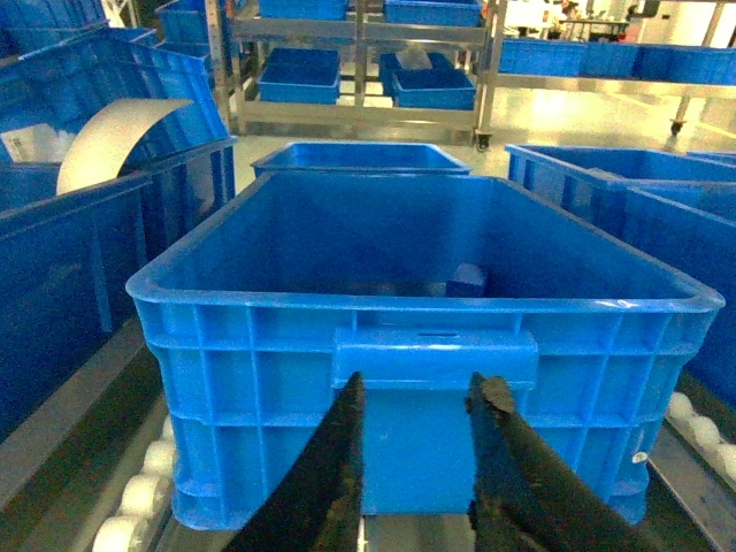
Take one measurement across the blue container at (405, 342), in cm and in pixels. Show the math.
True span ≈ 29.1 cm
Opposite edges: (155, 354), (706, 329)
Span in the image = sqrt((706 - 155)^2 + (354 - 329)^2) = 552 px
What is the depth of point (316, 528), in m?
0.061
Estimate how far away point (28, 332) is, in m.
0.379
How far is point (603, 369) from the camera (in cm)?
25.0
